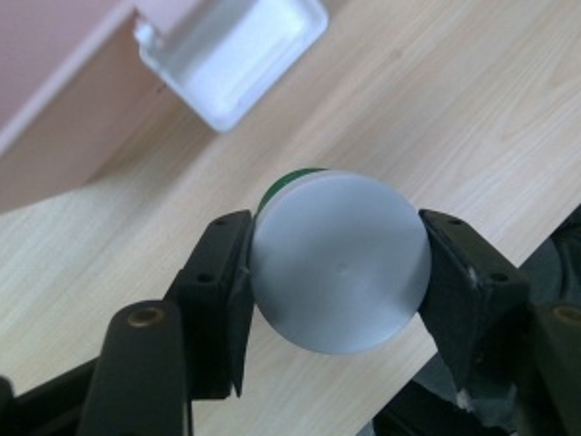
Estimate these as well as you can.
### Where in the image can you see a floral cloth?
not in this picture

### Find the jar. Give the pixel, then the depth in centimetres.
(x=339, y=274), 9.0 centimetres

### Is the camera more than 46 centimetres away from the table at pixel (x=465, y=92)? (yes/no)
no

